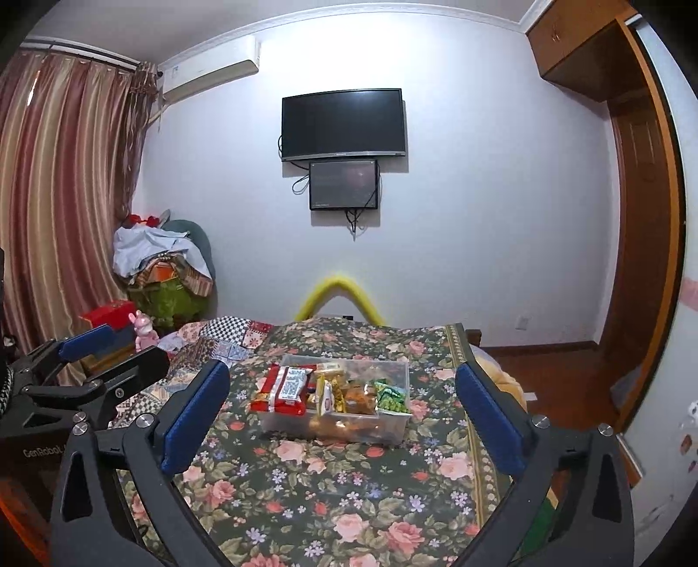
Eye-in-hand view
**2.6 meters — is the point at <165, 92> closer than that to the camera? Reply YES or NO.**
YES

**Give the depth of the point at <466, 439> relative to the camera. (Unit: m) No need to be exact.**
0.4

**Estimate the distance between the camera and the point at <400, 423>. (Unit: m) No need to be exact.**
0.4

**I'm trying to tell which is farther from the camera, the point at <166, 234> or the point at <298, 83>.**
point at <166, 234>

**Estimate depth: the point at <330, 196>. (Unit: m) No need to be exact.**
1.5

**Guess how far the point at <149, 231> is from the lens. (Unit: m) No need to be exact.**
1.5

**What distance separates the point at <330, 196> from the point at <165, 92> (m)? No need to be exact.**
1.7

